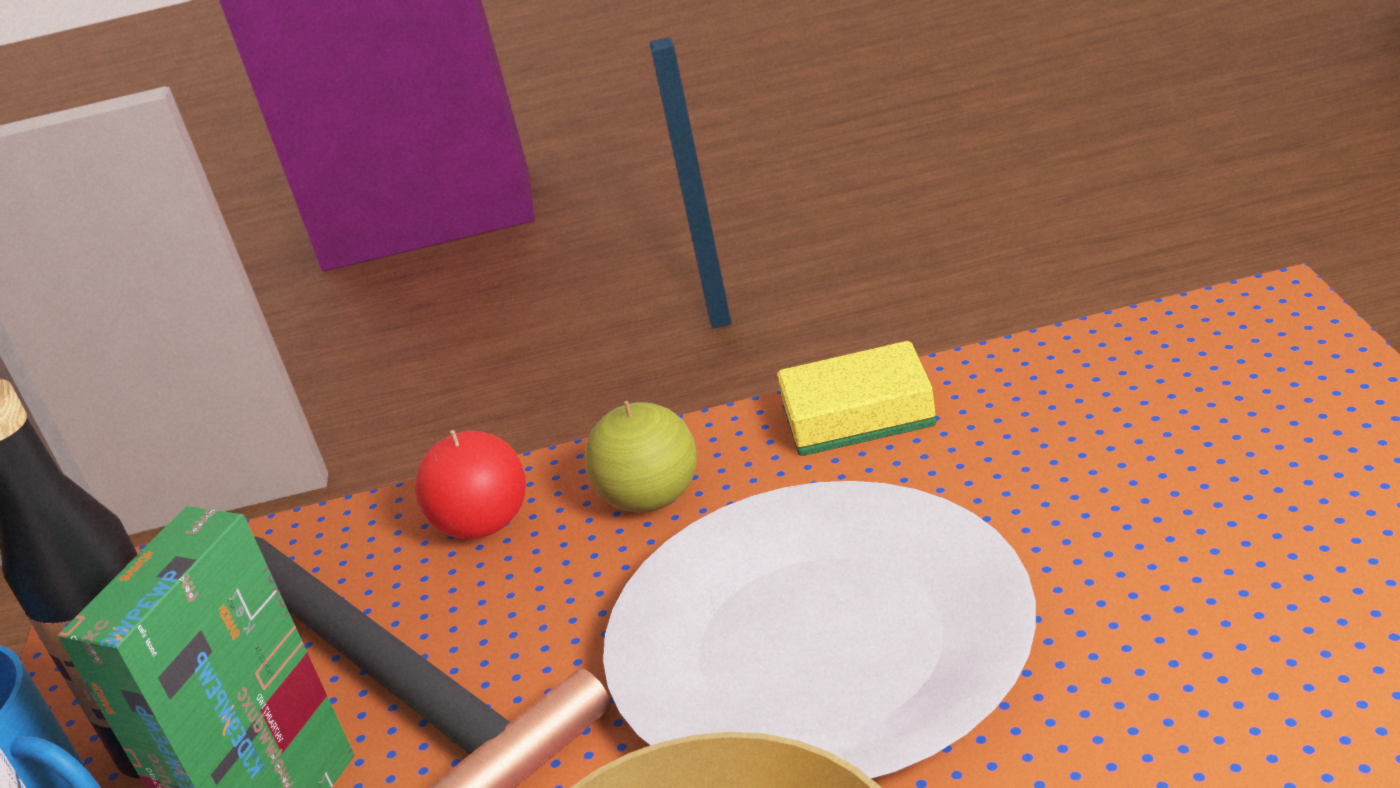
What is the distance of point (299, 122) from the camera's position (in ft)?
9.880

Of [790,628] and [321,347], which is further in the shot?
[321,347]

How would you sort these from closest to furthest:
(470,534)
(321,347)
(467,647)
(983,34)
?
1. (467,647)
2. (470,534)
3. (321,347)
4. (983,34)

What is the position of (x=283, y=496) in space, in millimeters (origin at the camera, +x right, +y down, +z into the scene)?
(-698, 172, 2531)

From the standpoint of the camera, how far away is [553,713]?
0.757 metres

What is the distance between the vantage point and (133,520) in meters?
2.512

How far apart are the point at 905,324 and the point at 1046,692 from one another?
1.902m

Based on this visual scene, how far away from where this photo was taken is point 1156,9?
11.492 ft

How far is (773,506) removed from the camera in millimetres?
870

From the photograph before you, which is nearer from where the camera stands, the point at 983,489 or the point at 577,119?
the point at 983,489

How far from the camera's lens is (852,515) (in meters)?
0.857

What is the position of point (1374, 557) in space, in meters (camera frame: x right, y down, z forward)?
(0.346, 0.084, 0.774)

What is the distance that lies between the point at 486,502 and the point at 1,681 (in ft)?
0.896

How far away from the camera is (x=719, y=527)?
0.864m

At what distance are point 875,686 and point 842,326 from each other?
1.913 metres

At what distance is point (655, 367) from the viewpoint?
2652 mm

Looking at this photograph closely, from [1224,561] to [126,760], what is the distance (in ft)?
1.935

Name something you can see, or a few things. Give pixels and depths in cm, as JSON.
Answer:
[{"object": "plate", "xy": [824, 624], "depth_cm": 80.3}, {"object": "box", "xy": [206, 665], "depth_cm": 68.7}]
